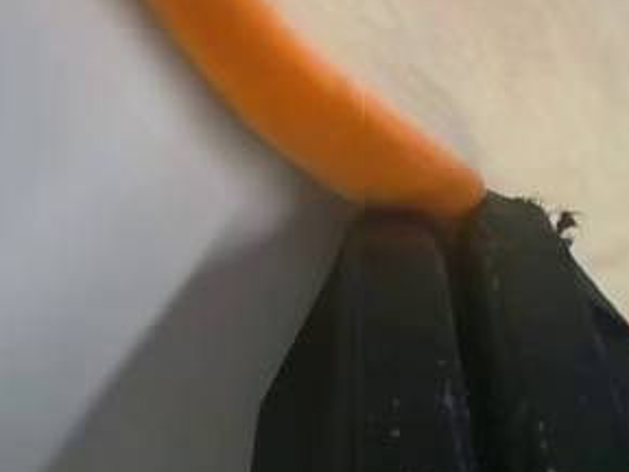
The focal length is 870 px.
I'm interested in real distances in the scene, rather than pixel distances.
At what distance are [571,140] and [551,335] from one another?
4.9 centimetres

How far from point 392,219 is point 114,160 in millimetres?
27

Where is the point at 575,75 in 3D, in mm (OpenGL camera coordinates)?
(36, 22, -115)

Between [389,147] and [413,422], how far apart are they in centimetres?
3.1

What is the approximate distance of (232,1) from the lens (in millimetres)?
78

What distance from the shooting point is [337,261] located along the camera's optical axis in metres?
0.083

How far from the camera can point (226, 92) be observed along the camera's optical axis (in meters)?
0.081

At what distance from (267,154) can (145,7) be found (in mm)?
18

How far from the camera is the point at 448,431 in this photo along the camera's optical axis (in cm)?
6.2

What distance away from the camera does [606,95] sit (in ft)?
0.390

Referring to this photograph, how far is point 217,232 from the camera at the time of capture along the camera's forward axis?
8.3 cm

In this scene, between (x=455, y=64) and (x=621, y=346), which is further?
(x=455, y=64)

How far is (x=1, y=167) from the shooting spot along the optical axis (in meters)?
0.074

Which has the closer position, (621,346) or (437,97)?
(621,346)

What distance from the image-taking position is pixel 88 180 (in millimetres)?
77

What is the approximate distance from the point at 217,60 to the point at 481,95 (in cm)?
3.5

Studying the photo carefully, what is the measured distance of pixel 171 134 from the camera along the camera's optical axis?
7.8 centimetres

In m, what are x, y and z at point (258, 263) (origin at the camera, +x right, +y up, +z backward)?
(-0.005, -0.003, -0.085)

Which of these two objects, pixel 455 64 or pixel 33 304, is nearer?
pixel 33 304

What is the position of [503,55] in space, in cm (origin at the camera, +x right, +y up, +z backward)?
(2.3, 2.2, -10.5)
